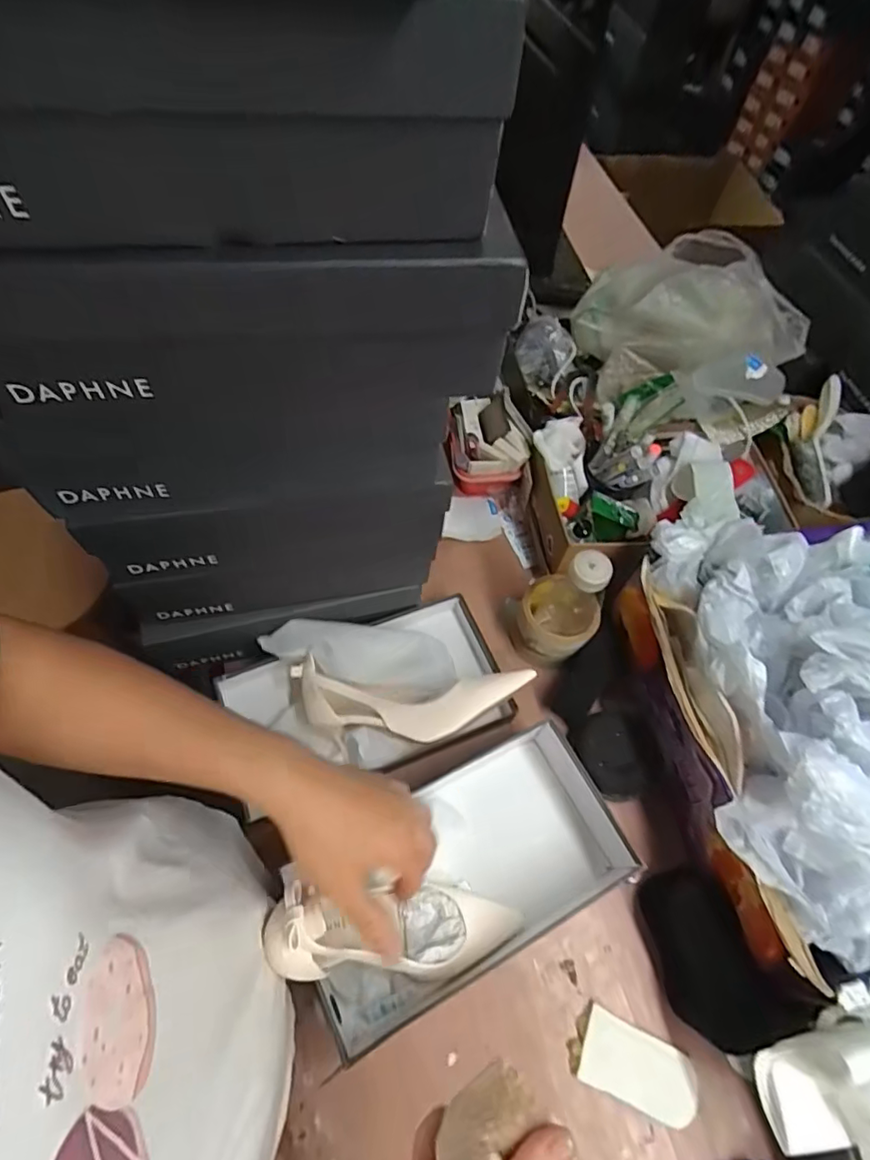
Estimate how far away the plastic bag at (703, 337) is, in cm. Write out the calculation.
Edge pixels: (571, 326), (809, 326)
Actual span ≈ 32.7 cm
Span in pixels = 809 - 571 = 238 px
Focal length ≈ 550 px
Distance = focal length · actual span / span in pixels = 550 · 32.7 / 238 = 75.6 cm
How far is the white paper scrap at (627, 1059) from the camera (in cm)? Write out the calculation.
Edge pixels: (576, 1036), (698, 1103)
Actual span ≈ 12.2 cm
Span in pixels = √((698 - 576)² + (1103 - 1036)²) = 139 px
Distance = focal length · actual span / span in pixels = 550 · 12.2 / 139 = 48.3 cm
